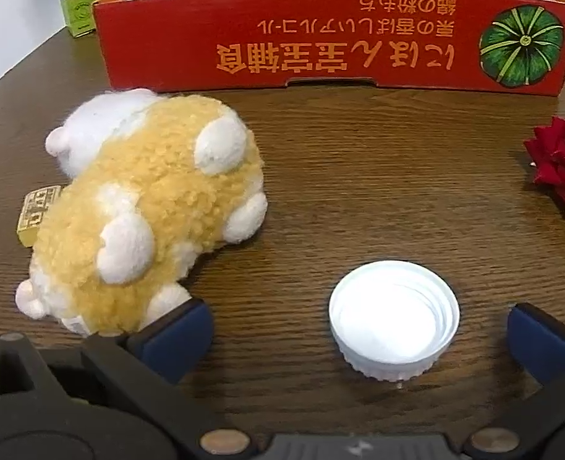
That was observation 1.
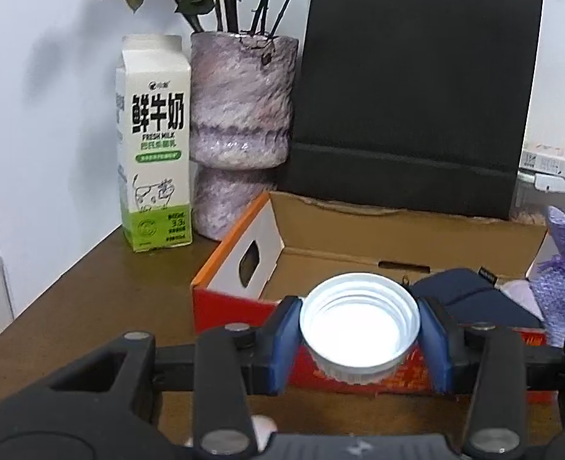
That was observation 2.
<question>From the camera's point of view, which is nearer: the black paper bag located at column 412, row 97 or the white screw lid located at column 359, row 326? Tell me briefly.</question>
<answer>I'd say the white screw lid.</answer>
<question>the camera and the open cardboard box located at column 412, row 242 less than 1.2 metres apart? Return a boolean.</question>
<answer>True</answer>
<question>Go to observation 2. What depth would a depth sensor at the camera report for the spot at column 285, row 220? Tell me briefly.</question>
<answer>0.515 metres, roughly.</answer>
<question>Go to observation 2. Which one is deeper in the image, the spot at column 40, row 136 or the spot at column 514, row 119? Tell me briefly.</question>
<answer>Looks like the spot at column 40, row 136.</answer>
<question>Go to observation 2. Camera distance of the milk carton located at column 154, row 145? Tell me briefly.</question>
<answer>0.474 metres from the camera.</answer>
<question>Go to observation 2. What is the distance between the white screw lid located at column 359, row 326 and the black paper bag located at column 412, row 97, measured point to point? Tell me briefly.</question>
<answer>Just about 0.382 metres.</answer>
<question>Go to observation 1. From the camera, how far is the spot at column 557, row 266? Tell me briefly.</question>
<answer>0.165 metres, roughly.</answer>
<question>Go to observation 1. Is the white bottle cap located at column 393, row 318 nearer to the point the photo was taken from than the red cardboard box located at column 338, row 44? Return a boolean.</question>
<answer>True</answer>
